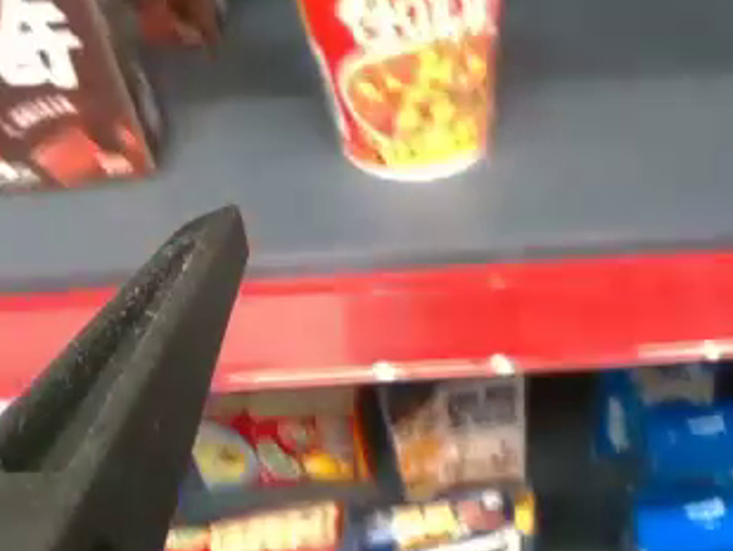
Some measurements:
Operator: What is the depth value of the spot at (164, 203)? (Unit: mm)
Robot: 341mm or so.
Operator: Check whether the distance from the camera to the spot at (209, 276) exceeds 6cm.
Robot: Yes.
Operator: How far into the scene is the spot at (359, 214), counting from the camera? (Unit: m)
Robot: About 0.317m.
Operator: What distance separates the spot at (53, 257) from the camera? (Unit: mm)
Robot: That's 322mm.
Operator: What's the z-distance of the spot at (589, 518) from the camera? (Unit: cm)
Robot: Its depth is about 63.0cm.
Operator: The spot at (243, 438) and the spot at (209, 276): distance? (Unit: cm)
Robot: Approximately 55.0cm.
